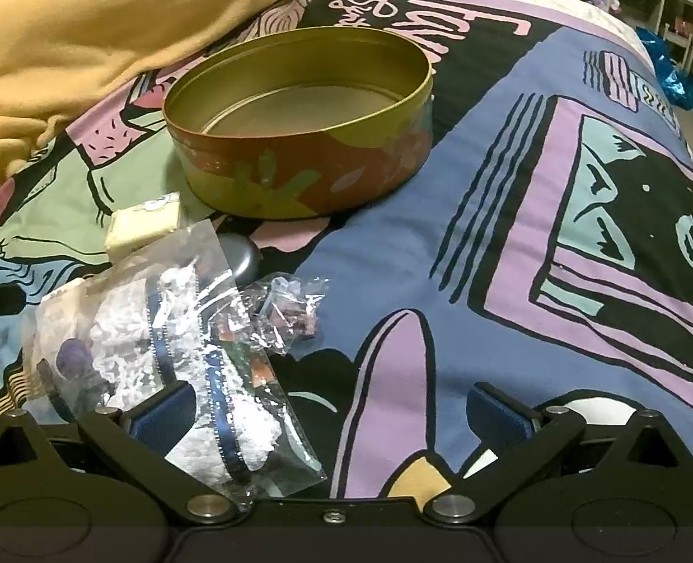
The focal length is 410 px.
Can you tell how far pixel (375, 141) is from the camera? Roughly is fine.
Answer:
31 cm or so.
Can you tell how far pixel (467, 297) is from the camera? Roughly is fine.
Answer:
About 28 cm from the camera.
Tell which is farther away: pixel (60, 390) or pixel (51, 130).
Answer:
Pixel (51, 130) is more distant.
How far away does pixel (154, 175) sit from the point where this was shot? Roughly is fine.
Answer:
41 cm, roughly.
